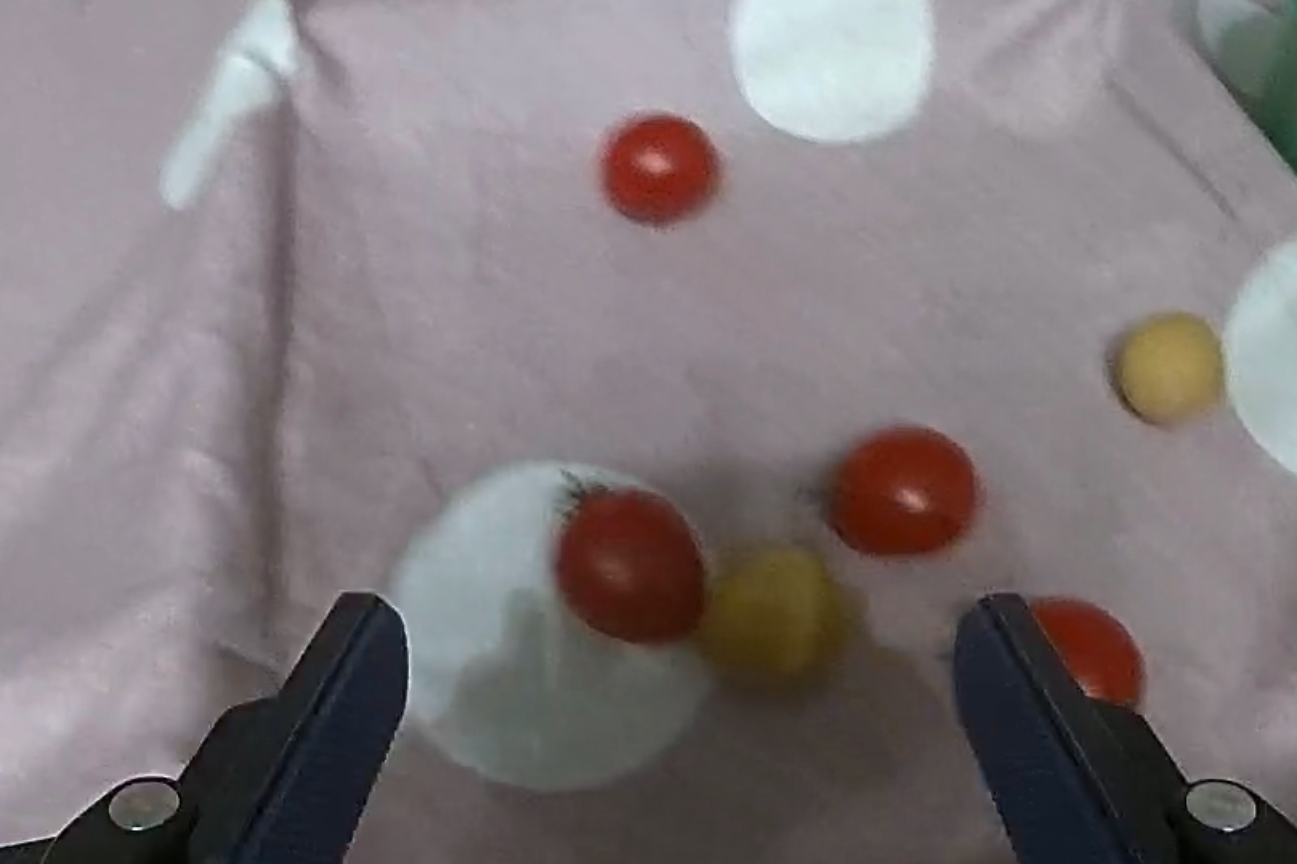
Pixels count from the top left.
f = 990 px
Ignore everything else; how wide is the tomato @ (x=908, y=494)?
0.03 m
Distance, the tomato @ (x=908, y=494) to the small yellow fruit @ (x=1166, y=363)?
0.08 m or so.
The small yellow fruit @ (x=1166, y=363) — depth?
Maybe 0.21 m.
